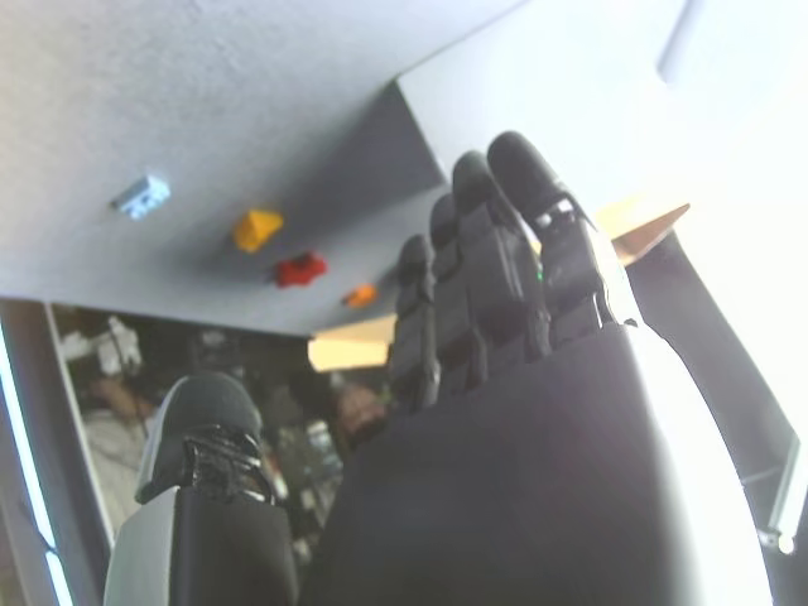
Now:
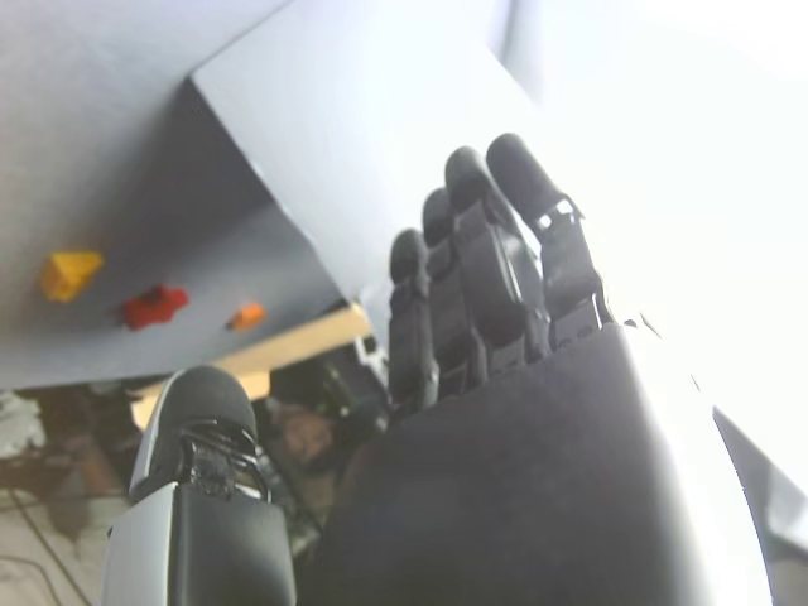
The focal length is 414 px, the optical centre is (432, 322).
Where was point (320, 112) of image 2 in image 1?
[499, 120]
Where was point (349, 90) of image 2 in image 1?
[527, 103]
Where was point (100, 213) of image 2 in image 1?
[293, 184]
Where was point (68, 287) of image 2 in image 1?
[256, 240]
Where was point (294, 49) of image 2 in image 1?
[485, 65]
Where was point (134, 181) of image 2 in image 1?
[325, 161]
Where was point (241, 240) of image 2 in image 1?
[381, 225]
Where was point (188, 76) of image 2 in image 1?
[394, 80]
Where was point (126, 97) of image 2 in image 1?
[345, 93]
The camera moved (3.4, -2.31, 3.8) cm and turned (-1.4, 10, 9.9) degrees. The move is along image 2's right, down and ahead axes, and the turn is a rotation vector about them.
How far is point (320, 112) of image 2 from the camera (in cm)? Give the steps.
Same point in image 1: (499, 120)
Lens distortion: small
Without the rotation = (499, 120) rotated by (1.4, -10, -9.9) degrees = (390, 106)
Disparity in x = 390 - 320 = 70 px
Pixels from centre = 390 - 432 = -42 px
Depth = (focal length * move right - pixels from centre * move ahead) / disparity = (414 * 3.4 - (-42) * 3.8) / 70 = (1407.6 - (-159.6)) / 70 = 1567.2 / 70 = 22.4 cm
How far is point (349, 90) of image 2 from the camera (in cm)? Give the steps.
Same point in image 1: (527, 103)
Lens distortion: small
Without the rotation = (527, 103) rotated by (1.4, -10, -9.9) degrees = (415, 87)
Disparity in x = 415 - 349 = 66 px
Pixels from centre = 415 - 432 = -17 px
Depth = (focal length * move right - pixels from centre * move ahead) / disparity = (414 * 3.4 - (-17) * 3.8) / 66 = (1407.6 - (-64.6)) / 66 = 1472.2 / 66 = 22.3 cm
